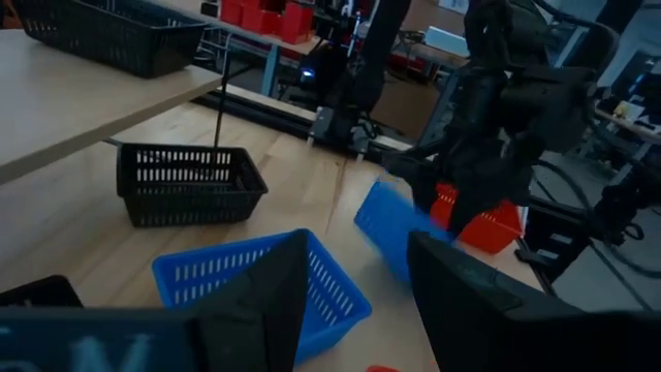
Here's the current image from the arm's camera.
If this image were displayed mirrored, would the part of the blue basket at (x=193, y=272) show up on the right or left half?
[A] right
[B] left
[A] right
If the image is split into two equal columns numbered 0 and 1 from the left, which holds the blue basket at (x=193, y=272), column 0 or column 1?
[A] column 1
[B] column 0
[B] column 0
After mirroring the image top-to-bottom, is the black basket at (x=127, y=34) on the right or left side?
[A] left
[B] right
[A] left
